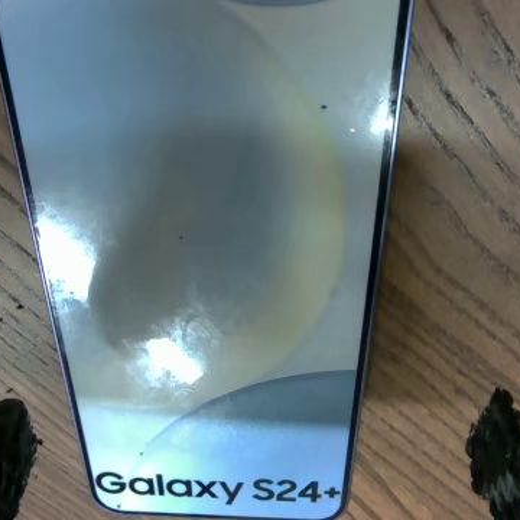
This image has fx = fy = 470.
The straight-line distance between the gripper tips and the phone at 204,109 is 6.4 centimeters.
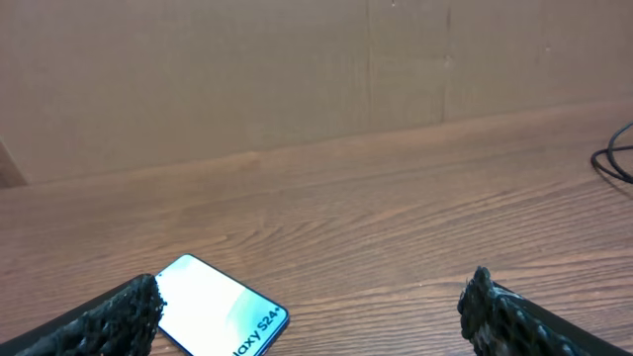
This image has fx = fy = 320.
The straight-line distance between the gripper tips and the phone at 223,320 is 22.3 centimeters.
